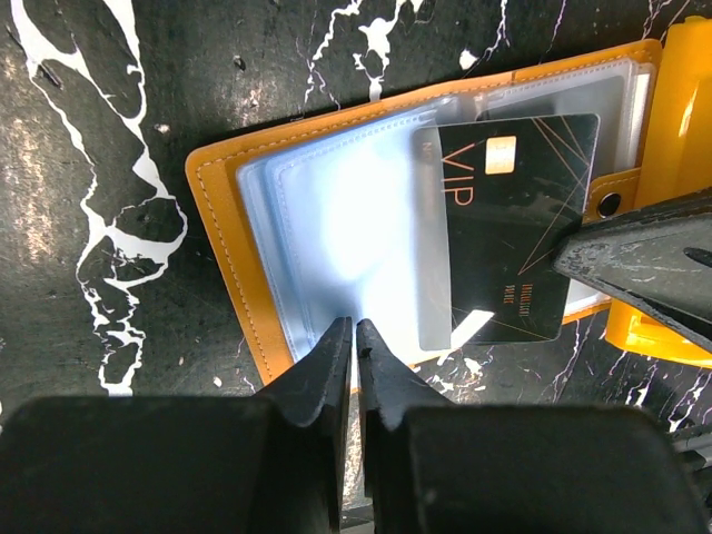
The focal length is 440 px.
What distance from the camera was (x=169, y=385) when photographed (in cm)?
14.2

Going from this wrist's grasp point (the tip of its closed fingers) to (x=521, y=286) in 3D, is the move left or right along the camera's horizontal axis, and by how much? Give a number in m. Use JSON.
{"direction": "right", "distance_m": 0.059}

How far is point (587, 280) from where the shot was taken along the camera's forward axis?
5.55 inches

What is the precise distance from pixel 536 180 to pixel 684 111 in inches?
2.01

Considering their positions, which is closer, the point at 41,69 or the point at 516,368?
the point at 41,69

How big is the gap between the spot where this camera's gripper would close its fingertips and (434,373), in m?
0.058

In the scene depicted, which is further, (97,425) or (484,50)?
(484,50)

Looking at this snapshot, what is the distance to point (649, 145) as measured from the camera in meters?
0.144

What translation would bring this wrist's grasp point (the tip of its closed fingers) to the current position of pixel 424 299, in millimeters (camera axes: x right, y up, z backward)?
(26, 9, -8)

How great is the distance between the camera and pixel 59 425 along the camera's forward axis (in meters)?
0.033

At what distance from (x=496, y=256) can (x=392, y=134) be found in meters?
0.054

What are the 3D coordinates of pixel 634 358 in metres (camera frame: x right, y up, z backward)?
(0.159, -0.050, -0.247)

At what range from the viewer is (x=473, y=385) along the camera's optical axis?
201 millimetres

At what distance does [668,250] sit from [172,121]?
14.3 centimetres

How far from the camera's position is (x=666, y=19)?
15.7cm

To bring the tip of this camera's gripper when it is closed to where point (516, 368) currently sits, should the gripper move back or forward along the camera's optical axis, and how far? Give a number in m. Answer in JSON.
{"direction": "forward", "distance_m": 0.059}

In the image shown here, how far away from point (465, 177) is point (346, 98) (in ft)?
0.141

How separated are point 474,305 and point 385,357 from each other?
6.4 centimetres

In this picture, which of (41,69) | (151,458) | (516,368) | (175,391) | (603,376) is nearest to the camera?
(151,458)

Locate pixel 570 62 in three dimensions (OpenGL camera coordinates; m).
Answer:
(0.069, 0.068, -0.140)

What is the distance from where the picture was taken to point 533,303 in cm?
15.6

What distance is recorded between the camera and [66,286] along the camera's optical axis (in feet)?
0.385

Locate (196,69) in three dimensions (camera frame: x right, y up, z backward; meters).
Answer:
(-0.041, 0.051, -0.108)

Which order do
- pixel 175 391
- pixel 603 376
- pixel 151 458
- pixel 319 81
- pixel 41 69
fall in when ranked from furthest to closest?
pixel 603 376, pixel 175 391, pixel 319 81, pixel 41 69, pixel 151 458

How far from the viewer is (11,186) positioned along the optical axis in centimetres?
10.3

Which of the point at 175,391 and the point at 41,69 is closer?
the point at 41,69

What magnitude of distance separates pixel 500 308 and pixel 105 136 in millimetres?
134
